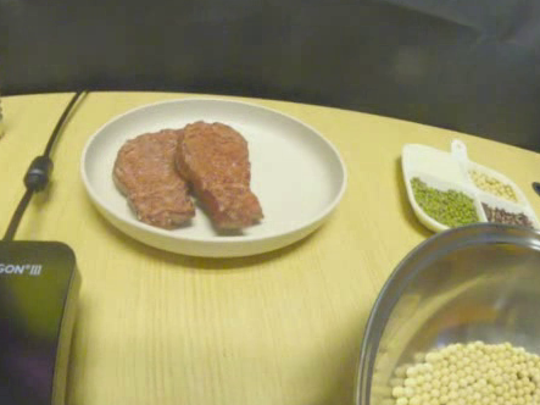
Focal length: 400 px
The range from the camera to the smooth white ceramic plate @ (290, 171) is 34.4 centimeters.
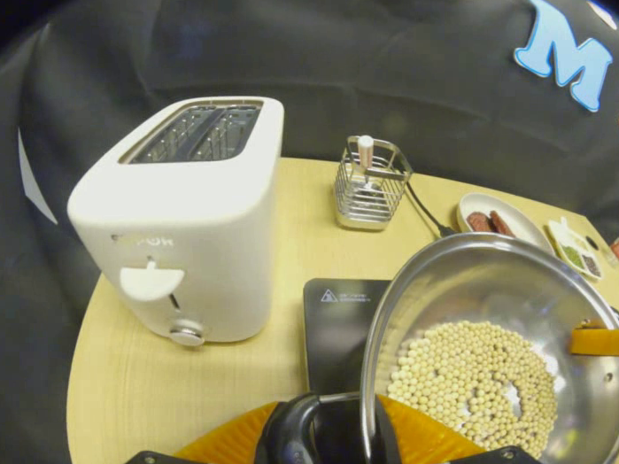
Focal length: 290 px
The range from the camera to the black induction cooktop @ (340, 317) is 23.9 centimeters.
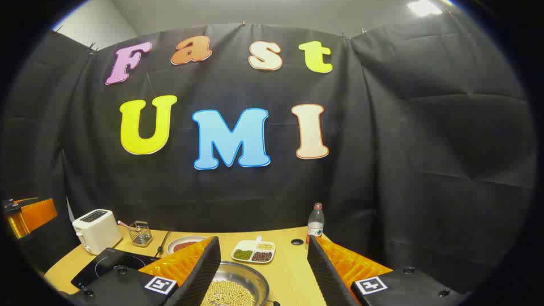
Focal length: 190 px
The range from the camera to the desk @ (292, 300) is 33.1 centimeters.
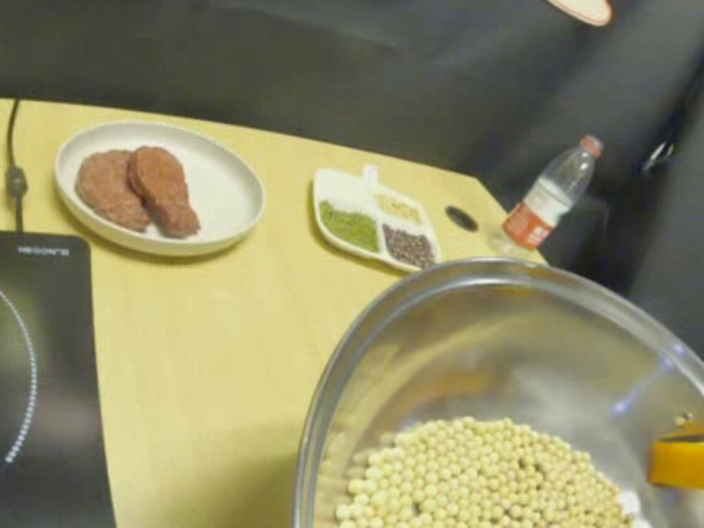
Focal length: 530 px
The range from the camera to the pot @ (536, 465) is 23.9 centimeters.
